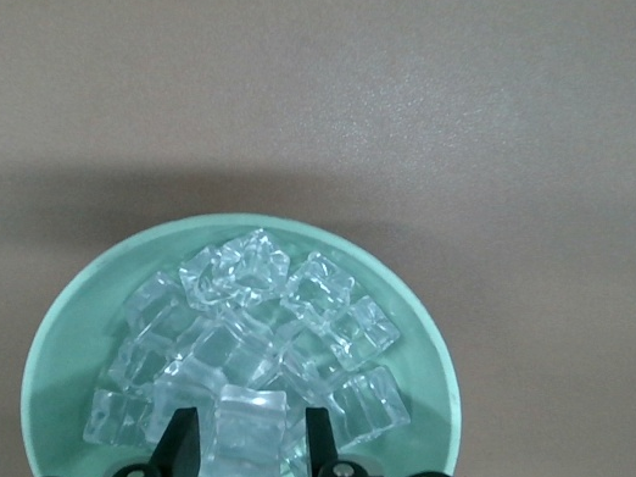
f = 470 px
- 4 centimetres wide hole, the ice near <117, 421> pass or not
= yes
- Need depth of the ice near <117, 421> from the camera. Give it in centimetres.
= 16.9
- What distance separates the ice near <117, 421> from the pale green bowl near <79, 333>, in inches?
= 1.5
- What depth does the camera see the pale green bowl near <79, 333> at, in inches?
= 6.1
